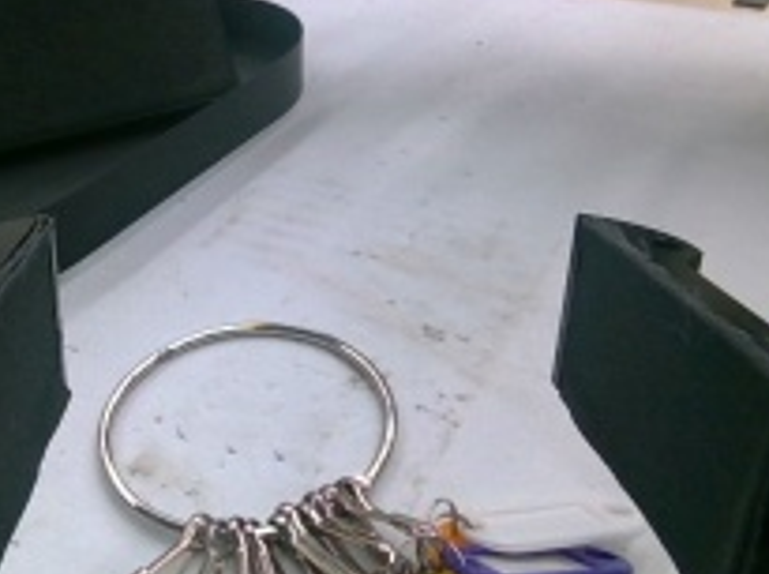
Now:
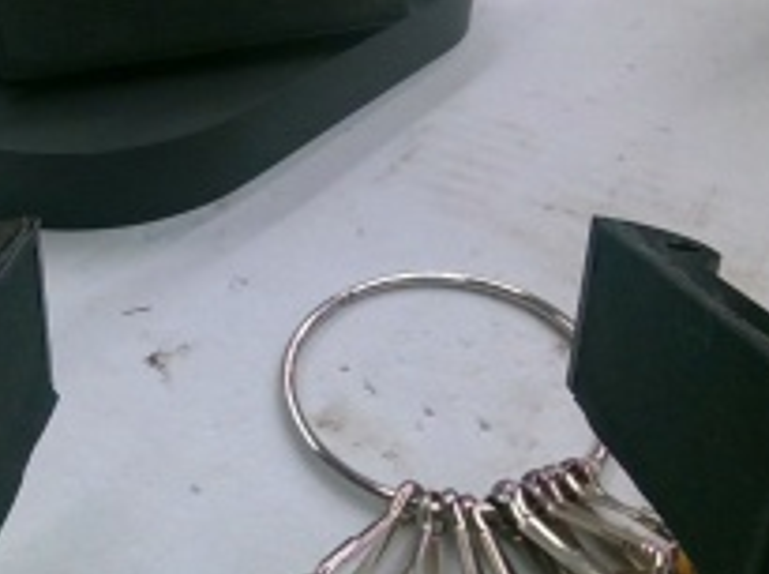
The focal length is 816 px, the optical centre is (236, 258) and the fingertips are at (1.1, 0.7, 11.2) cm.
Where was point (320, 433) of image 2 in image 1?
[131, 479]
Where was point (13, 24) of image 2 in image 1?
out of view
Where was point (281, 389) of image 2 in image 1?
[98, 444]
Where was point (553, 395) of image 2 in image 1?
[341, 424]
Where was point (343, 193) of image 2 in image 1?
[172, 258]
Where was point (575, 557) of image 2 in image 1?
[337, 563]
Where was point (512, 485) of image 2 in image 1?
[289, 507]
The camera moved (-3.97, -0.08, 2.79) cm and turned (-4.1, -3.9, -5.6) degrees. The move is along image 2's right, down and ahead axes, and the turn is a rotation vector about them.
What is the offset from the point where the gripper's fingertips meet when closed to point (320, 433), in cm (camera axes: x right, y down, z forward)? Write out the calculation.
Same point in image 1: (131, 479)
Lens distortion: small
Corrected for the turn = (131, 479) rotated by (4.1, 3.9, 5.6) degrees = (171, 408)
Parallax in x = 171 − 320 = -149 px
Pixels from centre = 171 − 236 = -65 px
Depth = (focal length × move right − pixels from centre × move ahead) ÷ parallax = (816 × (-3.97) − (-65) × 2.79) ÷ (-149) = (-3239.52 − (-181.35)) ÷ (-149) = -3058.17 ÷ (-149) = 20.5 cm
Right of the camera = (x − centre x) × depth ÷ focal length = (320 − 236) × 20.5 ÷ 816 = 2.1 cm
Down from the camera = (y − centre y) × depth ÷ focal length = (433 − 258) × 20.5 ÷ 816 = 4.4 cm
From the fingertips = (right, down, depth) − fingertips = (2.1, 4.4, 20.5) − (1.1, 0.7, 11.2) = (1.0, 3.7, 9.3) cm
Is that point where the fingertips would close? no
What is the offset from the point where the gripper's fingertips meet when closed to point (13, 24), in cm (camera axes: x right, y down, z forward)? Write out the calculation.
Same point in image 1: out of view, so can't triangulate
Estimated depth ≈ 33.4 cm
Right of the camera = (x − centre x) × depth ÷ focal length = (13 − 236) × 33.4 ÷ 816 = -9.1 cm
Down from the camera = (y − centre y) × depth ÷ focal length = (24 − 258) × 33.4 ÷ 816 = -9.6 cm
From the fingertips = (right, down, depth) − fingertips = (-9.1, -9.6, 33.4) − (1.1, 0.7, 11.2) = (-10.2, -10.3, 22.2) cm
Is that point where the fingertips would close? no
